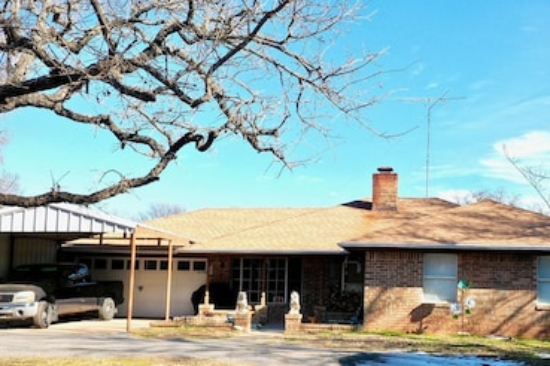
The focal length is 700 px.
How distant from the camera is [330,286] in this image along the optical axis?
2310 centimetres

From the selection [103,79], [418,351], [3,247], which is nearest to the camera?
[103,79]

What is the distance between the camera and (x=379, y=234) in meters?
21.3

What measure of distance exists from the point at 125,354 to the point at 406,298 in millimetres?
9676

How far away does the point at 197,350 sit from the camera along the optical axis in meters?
14.5

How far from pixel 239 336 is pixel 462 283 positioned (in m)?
6.65

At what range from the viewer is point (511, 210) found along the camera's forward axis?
2378cm

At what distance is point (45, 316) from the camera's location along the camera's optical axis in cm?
2037

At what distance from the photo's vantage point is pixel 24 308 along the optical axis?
19900 mm

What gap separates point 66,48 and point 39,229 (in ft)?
43.5

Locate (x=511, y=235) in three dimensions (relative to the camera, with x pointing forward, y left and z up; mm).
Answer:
(20249, -7056, -1577)

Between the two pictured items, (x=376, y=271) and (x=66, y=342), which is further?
(x=376, y=271)

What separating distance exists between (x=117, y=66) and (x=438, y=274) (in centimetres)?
1483

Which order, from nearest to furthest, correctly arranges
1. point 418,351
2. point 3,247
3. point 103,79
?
point 103,79, point 418,351, point 3,247

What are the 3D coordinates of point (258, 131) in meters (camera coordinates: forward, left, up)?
(8.70, 0.19, 0.63)

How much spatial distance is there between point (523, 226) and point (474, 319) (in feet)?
11.6

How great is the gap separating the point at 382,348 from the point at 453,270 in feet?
18.8

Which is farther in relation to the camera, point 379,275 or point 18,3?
point 379,275

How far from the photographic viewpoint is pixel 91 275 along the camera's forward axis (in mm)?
26103

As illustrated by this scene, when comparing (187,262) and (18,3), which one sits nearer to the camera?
(18,3)

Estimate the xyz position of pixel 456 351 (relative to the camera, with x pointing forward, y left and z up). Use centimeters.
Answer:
(1536, -409, -381)

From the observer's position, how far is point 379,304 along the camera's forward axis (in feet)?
67.2

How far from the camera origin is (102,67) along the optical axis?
7.55 meters
